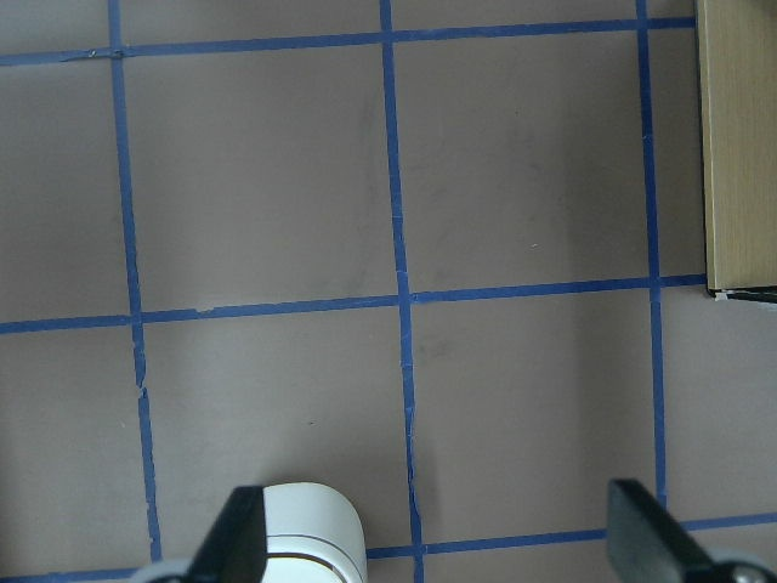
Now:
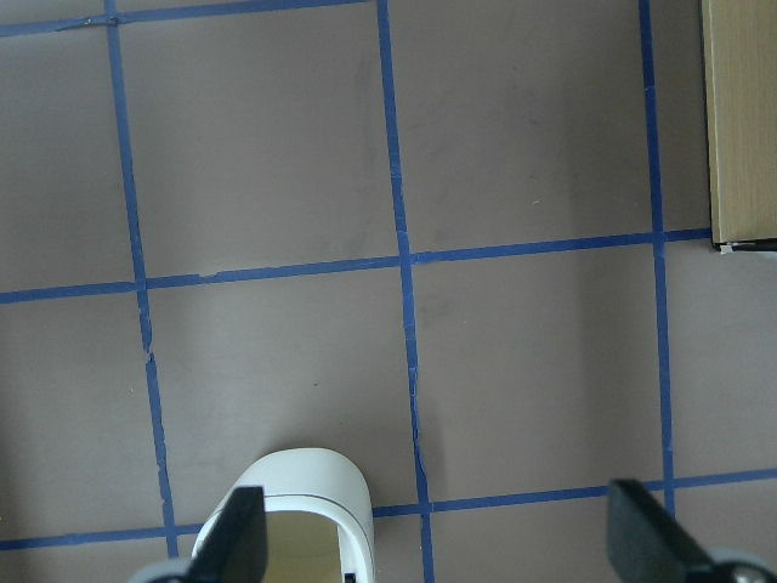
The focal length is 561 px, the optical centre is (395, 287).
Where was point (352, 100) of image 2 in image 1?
[355, 139]
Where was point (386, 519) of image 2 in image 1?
[379, 560]
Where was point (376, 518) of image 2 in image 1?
[370, 559]
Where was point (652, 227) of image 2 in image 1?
[649, 272]
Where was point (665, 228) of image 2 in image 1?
[662, 274]
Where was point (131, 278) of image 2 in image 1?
[127, 312]
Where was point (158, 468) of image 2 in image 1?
[147, 505]
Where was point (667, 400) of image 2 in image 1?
[661, 443]
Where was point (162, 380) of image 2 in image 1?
[154, 416]
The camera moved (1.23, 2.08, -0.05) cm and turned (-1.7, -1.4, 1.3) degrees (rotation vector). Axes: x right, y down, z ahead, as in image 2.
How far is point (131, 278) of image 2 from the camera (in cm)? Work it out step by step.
Match in image 1: (127, 312)
Lens distortion: small
Corrected for the turn = (127, 312) rotated by (1.7, 1.4, -1.3) degrees = (144, 301)
Parallax in y = 301 − 278 = 23 px
Pixels from centre = 301 − 287 = 14 px
Depth = (focal length × move down − pixels from centre × move ahead) ÷ parallax = (561 × 2.08 − 14 × (-0.05)) ÷ 23 = (1166.88 − (-0.7)) ÷ 23 = 1167.58 ÷ 23 = 50.8 cm
